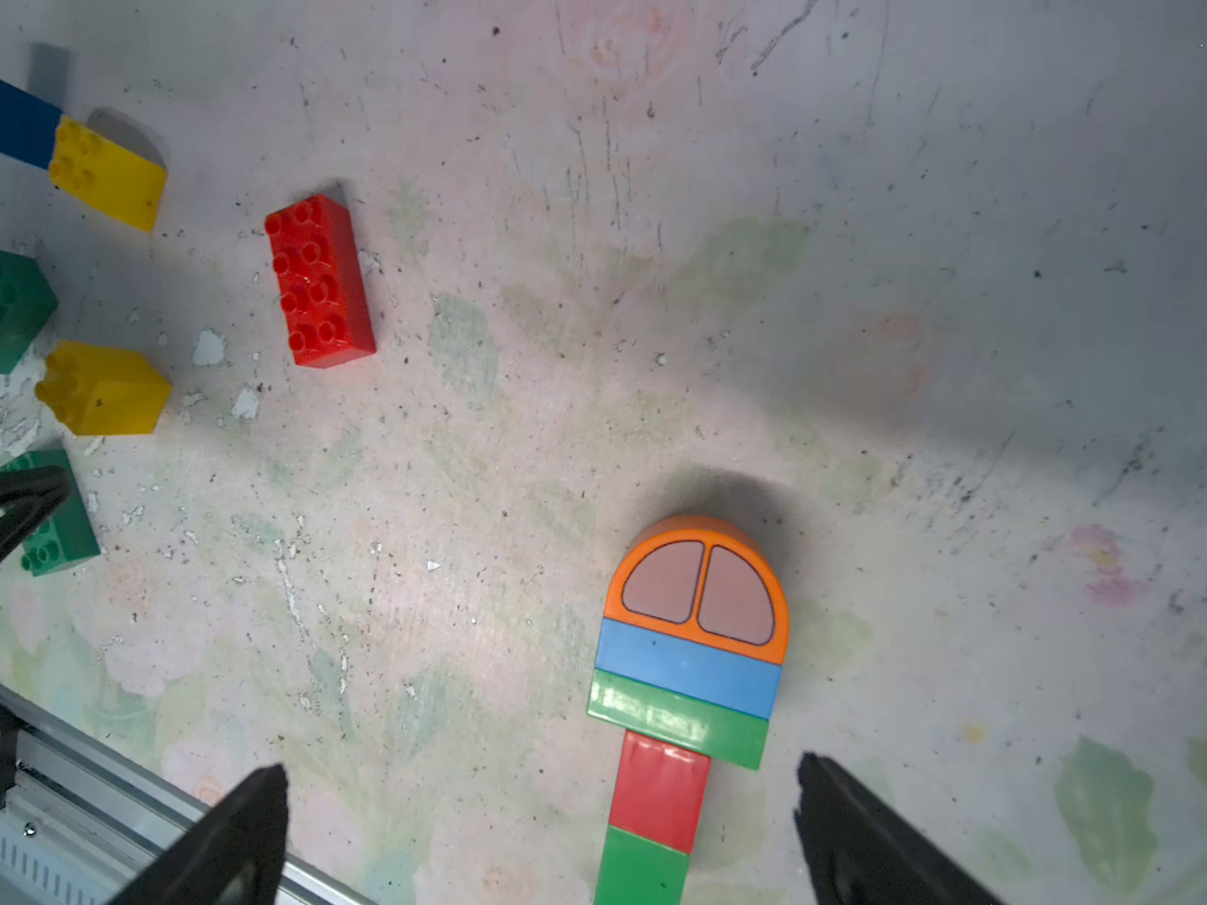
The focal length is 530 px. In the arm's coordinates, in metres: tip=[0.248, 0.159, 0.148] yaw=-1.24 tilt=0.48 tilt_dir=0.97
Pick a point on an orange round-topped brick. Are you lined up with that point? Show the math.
Orange round-topped brick: pixel (697, 587)
Going straight down, the gripper lands at: (618, 605)
Error right in the picture ≈ 0.028 m
Error up in the picture ≈ 0.010 m
Picture right, in the arm's axes = (cos(yaw), sin(yaw)) = (cos(-1.24), sin(-1.24)) = (0.325, -0.946)
Picture up, in the arm's axes = (-sin(yaw), cos(yaw)) = (0.946, 0.325)
Move = error right × picture right + error up × picture up = 0.028 × (0.325, -0.946) + 0.010 × (0.946, 0.325) = (0.019, -0.023) m
New position = tip + move = (0.248, 0.159) + (0.019, -0.023) = (0.267, 0.136) m
Length of the move = √(0.019² + (-0.023)²) = 0.030 m
Lined up (within 0.02 m)? 0.030 ≥ 0.02, so no
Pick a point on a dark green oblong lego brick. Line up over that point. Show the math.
Dark green oblong lego brick: pixel (640, 885)
Going straight down, the gripper lands at: (618, 605)
Error right in the picture ≈ 0.009 m
Error up in the picture ≈ -0.103 m
Picture right, in the arm's axes = (cos(yaw), sin(yaw)) = (cos(-1.24), sin(-1.24)) = (0.325, -0.946)
Picture up, in the arm's axes = (-sin(yaw), cos(yaw)) = (0.946, 0.325)
Move = error right × picture right + error up × picture up = 0.009 × (0.325, -0.946) + (-0.103) × (0.946, 0.325) = (-0.095, -0.042) m
New position = tip + move = (0.248, 0.159) + (-0.095, -0.042) = (0.153, 0.117) m
Length of the move = √((-0.095)² + (-0.042)²) = 0.104 m
Lined up already (within 0.02 m)? 0.104 ≥ 0.02, so no
